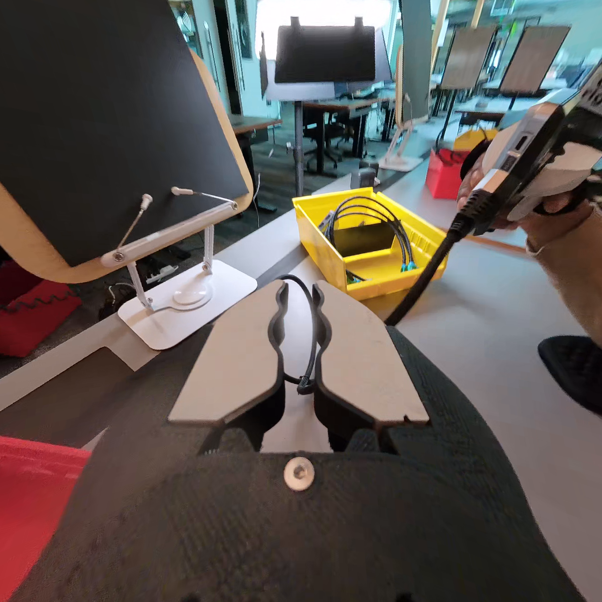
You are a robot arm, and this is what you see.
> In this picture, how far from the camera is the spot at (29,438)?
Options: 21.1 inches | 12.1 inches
12.1 inches
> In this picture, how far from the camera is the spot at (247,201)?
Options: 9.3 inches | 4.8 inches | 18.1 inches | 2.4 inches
18.1 inches
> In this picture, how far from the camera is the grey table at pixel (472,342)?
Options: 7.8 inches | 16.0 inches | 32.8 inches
16.0 inches
